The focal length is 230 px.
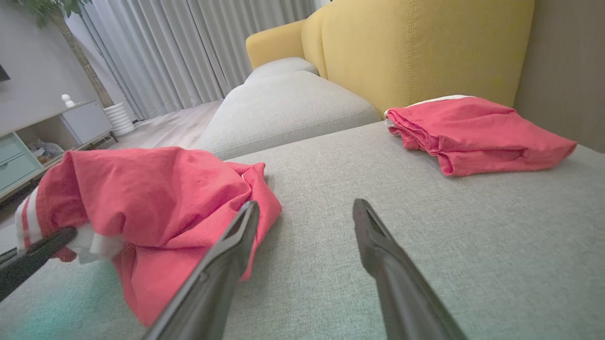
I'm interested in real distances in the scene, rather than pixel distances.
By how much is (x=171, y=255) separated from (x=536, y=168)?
35.5 centimetres

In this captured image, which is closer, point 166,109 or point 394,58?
point 394,58

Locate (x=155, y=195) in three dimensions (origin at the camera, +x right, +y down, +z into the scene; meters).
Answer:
(-0.128, 0.006, 0.201)

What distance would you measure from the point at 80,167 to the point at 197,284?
194 mm

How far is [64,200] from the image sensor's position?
0.191 m

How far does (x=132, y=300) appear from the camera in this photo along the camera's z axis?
0.618ft

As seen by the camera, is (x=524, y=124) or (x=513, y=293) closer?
(x=513, y=293)

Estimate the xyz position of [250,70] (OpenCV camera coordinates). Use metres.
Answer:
(-0.750, -1.695, 3.311)

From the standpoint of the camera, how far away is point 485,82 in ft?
1.741

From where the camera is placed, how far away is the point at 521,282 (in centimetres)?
15.0

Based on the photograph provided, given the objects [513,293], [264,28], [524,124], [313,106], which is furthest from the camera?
[264,28]

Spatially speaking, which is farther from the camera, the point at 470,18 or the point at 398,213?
the point at 470,18

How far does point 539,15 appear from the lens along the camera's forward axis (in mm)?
471

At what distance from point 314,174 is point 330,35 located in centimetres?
116.8

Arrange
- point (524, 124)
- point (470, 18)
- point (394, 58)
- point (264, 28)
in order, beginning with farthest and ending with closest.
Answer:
point (264, 28), point (394, 58), point (470, 18), point (524, 124)

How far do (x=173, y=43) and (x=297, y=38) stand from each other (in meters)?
1.832

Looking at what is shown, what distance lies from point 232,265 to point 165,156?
19.4cm

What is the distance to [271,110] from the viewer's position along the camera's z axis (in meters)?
0.708

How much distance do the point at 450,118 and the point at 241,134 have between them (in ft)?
1.641

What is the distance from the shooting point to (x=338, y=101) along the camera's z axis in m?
0.685

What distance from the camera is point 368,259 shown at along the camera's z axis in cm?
8.6

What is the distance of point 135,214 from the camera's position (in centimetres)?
18.4

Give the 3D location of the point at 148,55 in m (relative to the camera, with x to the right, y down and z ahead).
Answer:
(-2.101, -1.819, 3.089)
